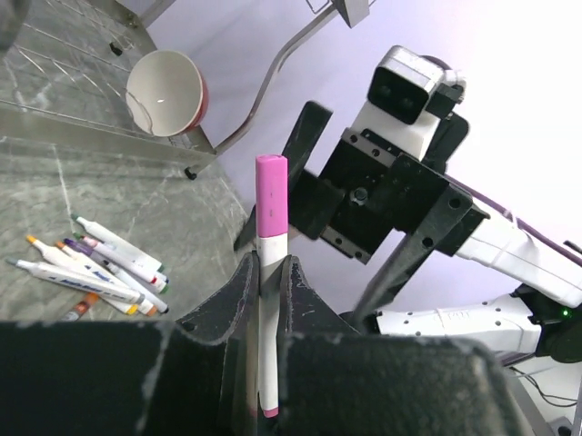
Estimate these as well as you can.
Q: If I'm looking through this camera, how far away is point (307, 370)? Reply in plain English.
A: The camera is 0.031 m from point (307, 370).
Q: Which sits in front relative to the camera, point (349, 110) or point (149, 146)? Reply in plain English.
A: Should be point (149, 146).
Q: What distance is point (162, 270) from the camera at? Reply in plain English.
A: About 0.411 m from the camera.
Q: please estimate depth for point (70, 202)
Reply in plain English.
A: The depth is 0.356 m.
